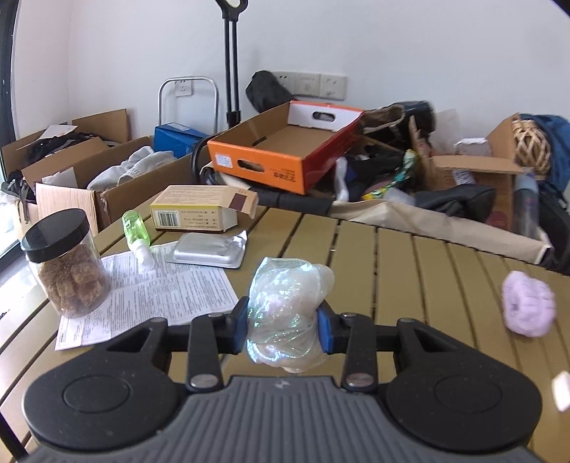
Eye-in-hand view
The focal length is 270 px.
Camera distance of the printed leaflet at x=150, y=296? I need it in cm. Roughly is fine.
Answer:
It's about 26 cm away.
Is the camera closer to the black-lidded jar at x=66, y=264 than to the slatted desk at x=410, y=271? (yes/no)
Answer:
Yes.
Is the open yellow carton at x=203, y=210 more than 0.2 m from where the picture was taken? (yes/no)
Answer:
Yes.
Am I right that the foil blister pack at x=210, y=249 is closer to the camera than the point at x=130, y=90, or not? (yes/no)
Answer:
Yes.
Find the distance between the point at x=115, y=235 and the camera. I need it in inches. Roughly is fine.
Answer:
About 14 in.
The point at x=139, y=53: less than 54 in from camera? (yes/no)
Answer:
Yes.
